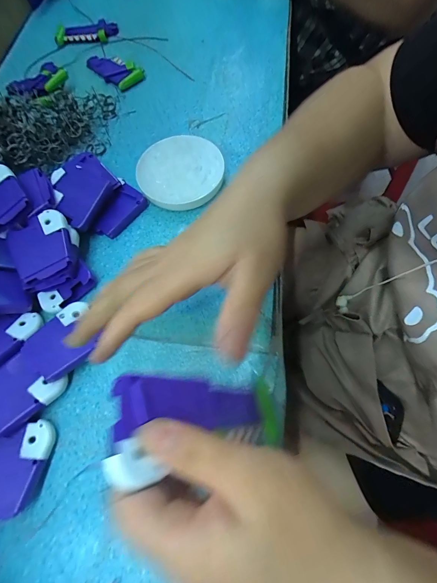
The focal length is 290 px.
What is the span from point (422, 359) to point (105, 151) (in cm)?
39.4

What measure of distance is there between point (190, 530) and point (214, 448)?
0.102ft

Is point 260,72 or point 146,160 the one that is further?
point 260,72

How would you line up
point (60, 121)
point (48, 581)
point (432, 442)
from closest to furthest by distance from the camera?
point (48, 581) → point (432, 442) → point (60, 121)

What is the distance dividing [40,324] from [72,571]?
183 mm

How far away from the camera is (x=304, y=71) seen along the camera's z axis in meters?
0.567

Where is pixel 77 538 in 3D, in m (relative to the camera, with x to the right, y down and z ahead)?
(-0.100, 0.176, 0.209)

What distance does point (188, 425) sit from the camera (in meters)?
0.145

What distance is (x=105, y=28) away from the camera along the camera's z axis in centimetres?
43.7

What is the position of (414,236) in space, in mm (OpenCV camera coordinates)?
(163, -46, 236)

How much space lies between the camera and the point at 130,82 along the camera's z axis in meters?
0.385

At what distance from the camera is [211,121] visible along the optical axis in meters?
0.356

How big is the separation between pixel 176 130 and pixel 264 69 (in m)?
0.150

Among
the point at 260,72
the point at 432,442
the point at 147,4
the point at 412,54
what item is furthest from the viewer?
the point at 147,4

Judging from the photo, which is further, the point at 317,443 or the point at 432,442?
the point at 317,443

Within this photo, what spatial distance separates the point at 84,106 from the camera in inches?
14.24

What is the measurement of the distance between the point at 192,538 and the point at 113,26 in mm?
617

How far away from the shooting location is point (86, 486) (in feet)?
0.726

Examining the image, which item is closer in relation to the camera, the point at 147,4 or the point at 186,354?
the point at 186,354

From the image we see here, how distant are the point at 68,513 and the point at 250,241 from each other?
23.5cm

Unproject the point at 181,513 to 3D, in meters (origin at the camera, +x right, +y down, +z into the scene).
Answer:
(-0.016, 0.097, 0.127)

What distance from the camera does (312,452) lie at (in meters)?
0.345

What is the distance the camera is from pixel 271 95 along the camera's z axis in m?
0.365
